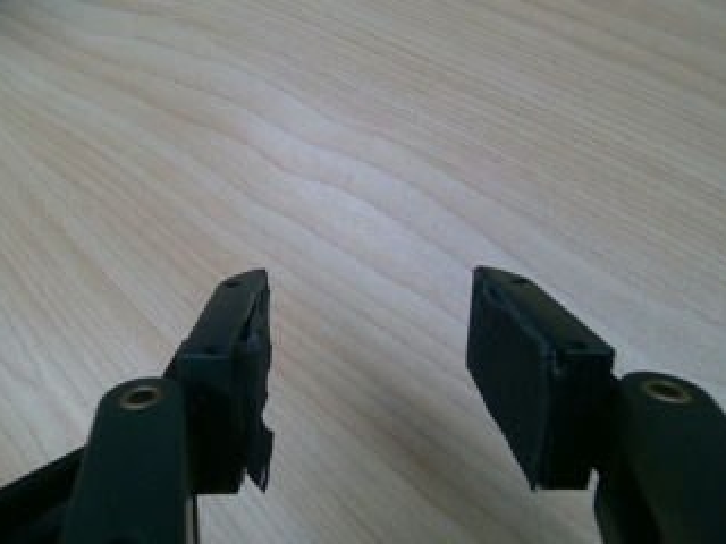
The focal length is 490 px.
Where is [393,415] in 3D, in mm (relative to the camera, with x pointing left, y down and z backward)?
(-8, 40, -137)

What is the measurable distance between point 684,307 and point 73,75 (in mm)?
247

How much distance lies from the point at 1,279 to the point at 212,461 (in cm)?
14.5

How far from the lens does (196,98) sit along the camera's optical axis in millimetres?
195

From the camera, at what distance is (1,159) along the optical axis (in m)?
0.191

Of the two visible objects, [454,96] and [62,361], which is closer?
[62,361]

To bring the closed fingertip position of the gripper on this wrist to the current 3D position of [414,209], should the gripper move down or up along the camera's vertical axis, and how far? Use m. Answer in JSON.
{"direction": "up", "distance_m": 0.027}

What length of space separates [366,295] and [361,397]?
0.031m

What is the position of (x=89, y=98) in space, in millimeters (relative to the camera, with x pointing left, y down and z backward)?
(116, -74, -201)

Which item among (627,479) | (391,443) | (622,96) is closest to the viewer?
(627,479)

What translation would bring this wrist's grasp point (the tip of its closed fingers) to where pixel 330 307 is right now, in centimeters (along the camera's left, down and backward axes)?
(1.1, 0.4, -4.0)

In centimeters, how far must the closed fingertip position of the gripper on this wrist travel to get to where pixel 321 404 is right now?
4.3

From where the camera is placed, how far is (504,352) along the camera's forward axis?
8.6cm

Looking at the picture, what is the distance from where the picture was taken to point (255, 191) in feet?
0.569

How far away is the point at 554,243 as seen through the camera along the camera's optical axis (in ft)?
0.513

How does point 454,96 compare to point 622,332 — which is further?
point 454,96

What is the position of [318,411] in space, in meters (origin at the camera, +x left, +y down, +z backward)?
(0.013, 0.039, -0.139)

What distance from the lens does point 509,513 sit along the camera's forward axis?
0.125 m

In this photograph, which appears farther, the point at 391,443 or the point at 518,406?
the point at 391,443

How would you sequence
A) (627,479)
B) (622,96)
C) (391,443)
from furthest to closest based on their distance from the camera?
(622,96) > (391,443) > (627,479)

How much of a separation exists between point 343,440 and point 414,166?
94 millimetres

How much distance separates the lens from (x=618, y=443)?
0.222 feet

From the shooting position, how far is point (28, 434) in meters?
0.141

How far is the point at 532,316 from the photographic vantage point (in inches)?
3.16

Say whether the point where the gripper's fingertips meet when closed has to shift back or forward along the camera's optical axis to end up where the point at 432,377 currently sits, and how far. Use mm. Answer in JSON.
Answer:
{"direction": "forward", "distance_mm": 28}

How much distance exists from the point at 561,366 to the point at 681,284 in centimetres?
10.1

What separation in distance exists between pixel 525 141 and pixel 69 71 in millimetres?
195
